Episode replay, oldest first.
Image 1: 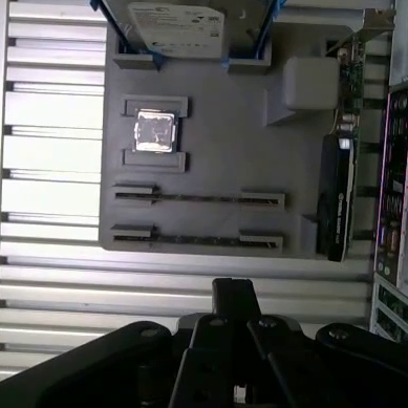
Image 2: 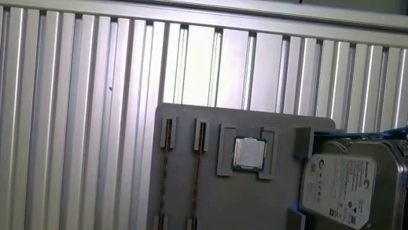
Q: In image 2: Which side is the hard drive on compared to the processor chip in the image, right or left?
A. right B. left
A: A
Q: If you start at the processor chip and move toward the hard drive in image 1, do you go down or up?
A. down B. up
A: B
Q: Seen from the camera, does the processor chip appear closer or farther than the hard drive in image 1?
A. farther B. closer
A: A
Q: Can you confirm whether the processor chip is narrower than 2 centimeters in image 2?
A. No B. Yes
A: A
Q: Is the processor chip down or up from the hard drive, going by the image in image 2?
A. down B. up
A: B
